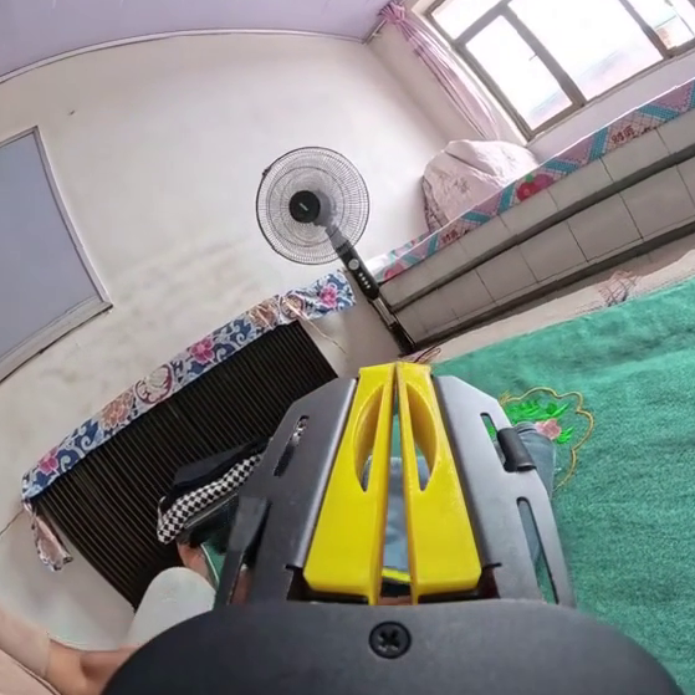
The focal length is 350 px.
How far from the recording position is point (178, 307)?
5.337ft

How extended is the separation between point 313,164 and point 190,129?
1.214 m

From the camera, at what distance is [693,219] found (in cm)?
80.7

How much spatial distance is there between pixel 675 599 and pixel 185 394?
160.4 centimetres

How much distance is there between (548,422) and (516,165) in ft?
9.067

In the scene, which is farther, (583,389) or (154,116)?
(154,116)

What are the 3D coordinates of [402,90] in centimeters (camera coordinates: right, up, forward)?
(46.4, 269.3, 311.1)

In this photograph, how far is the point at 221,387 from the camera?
1.518m

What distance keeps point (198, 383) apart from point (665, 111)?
6.862 feet

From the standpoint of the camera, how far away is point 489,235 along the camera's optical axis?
1.437 m

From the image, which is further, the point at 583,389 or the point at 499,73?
the point at 499,73

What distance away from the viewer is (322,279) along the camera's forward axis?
1936 millimetres

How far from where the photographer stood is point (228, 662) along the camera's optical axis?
0.129ft

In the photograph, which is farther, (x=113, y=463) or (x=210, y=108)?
(x=210, y=108)

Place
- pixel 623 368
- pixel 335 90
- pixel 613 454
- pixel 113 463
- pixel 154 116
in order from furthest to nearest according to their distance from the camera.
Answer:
1. pixel 335 90
2. pixel 154 116
3. pixel 113 463
4. pixel 623 368
5. pixel 613 454

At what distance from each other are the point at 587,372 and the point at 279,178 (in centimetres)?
140.4

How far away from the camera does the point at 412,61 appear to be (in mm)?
2938

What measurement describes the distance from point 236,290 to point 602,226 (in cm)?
169.9

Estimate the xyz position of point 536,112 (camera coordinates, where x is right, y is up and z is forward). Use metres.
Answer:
(1.717, 2.341, 2.665)

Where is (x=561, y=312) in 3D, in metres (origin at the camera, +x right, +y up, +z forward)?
(0.530, 0.098, 0.771)

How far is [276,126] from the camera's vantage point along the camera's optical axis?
2254 millimetres

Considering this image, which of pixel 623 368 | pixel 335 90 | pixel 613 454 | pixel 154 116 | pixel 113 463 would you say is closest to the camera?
pixel 613 454

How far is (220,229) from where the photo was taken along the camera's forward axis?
1.844 m
